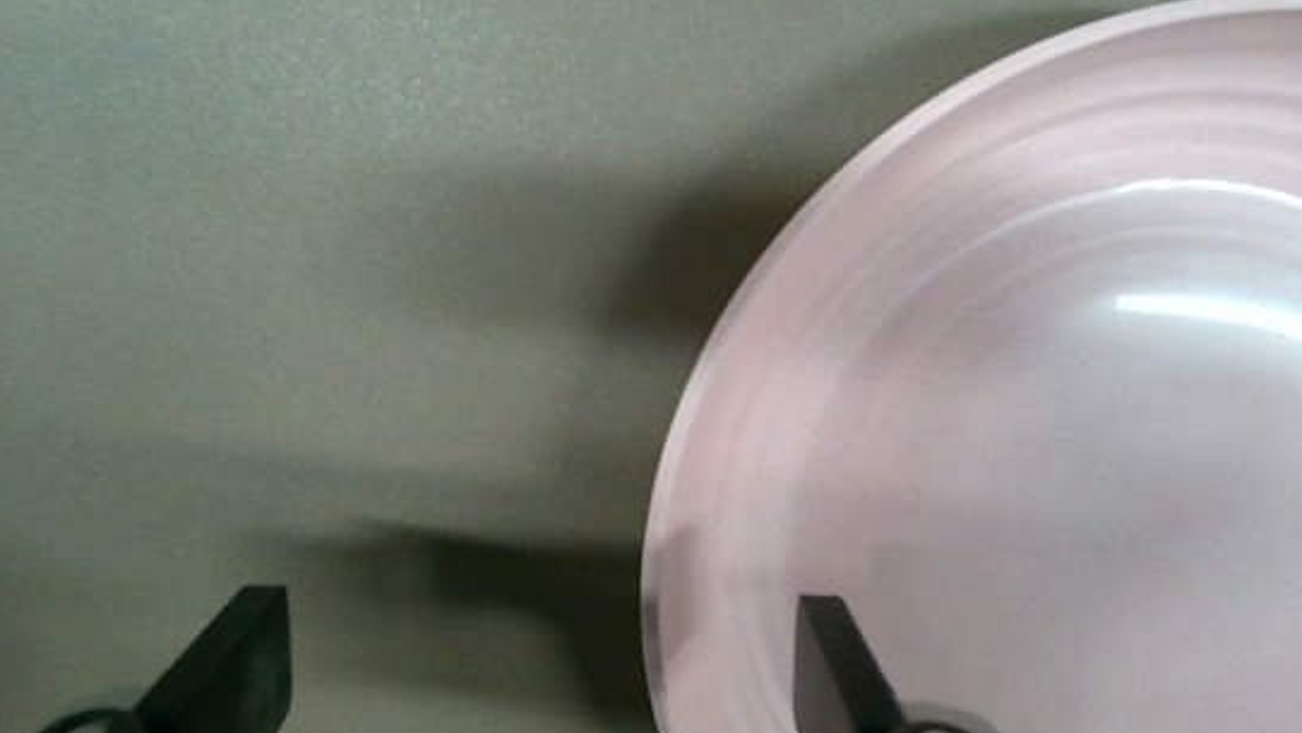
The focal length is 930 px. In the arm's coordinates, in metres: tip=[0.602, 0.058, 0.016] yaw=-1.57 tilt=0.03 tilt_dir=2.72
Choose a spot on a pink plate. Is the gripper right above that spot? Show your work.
Pink plate: at (1022, 402)
Spot straight below the gripper: (550, 596)
Gap right in the image ≈ 0.092 m
Gap up in the image ≈ 0.039 m
Image right, in the arm's axes = (cos(yaw), sin(yaw)) = (cos(-1.57), sin(-1.57)) = (0.001, -1.000)
Image up, in the arm's axes = (-sin(yaw), cos(yaw)) = (1.000, 0.001)
Move = gap right × image right + gap up × image up = 0.092 × (0.001, -1.000) + 0.039 × (1.000, 0.001) = (0.039, -0.092) m
Target = tip + move = (0.602, 0.058) + (0.039, -0.092) = (0.641, -0.034) m
Distance to move = √(0.039² + (-0.092)²) = 0.100 m
Lined up (within 0.02 m)? 0.100 ≥ 0.02, so no
